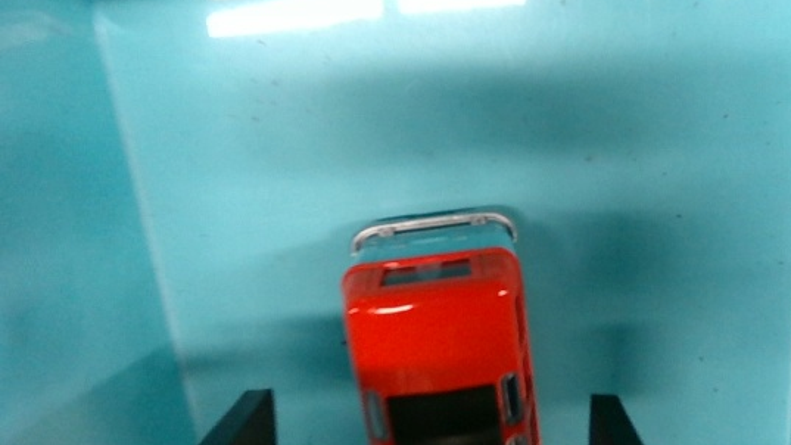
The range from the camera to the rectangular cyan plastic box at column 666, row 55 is 0.171m.
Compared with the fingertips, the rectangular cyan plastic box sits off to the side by 0.069m to the right.
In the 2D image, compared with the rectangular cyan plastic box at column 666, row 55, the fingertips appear lower.
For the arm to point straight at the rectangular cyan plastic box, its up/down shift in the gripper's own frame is 0.103m up.
